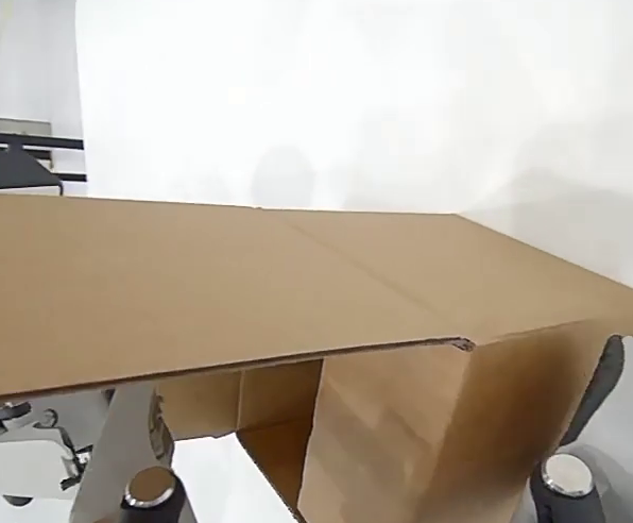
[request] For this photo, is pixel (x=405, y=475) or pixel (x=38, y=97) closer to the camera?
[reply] pixel (x=405, y=475)
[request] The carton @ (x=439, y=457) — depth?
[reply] about 9.9 cm
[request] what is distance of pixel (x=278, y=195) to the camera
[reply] about 29.9 cm
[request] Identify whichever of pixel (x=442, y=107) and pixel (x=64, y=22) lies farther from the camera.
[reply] pixel (x=64, y=22)
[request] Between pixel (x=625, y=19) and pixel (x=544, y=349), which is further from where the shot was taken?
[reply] pixel (x=625, y=19)
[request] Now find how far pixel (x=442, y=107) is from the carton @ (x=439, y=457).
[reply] about 13.6 cm
